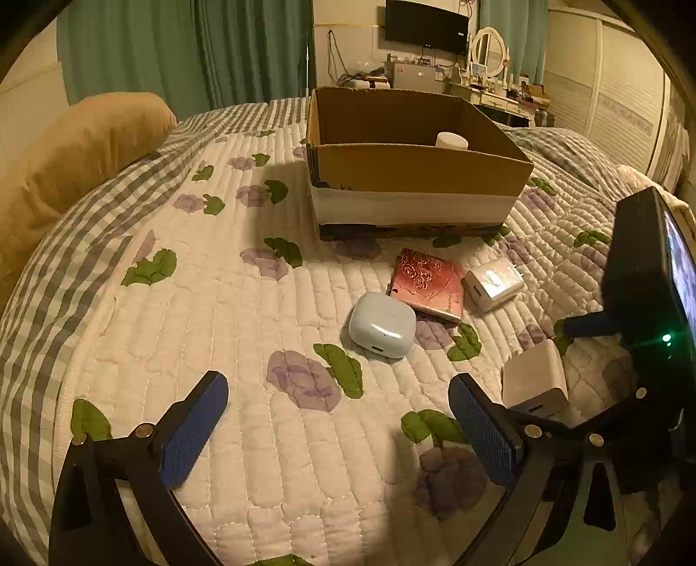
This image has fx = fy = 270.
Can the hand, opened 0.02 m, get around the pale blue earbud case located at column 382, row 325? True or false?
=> False.
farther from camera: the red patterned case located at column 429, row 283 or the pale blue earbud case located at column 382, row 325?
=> red patterned case
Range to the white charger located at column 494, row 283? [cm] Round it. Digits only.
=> 21
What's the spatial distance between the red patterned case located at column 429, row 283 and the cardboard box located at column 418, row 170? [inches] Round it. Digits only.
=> 4
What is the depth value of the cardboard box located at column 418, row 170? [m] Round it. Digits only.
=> 0.20
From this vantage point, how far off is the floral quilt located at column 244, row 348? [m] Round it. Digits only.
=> 0.14
